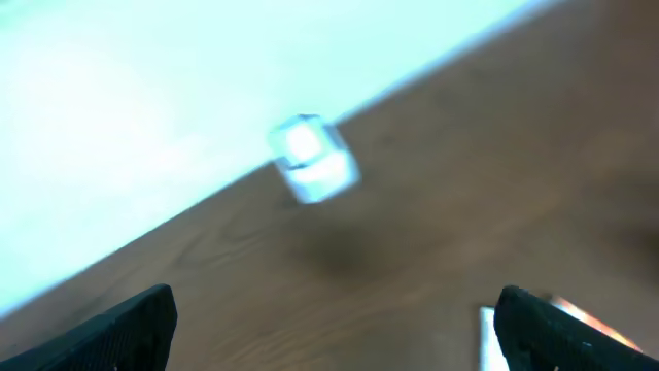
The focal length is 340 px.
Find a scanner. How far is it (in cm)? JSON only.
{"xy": [312, 169], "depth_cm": 49.6}
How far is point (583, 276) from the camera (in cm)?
39.4
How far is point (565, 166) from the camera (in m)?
0.484
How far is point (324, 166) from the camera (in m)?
0.496
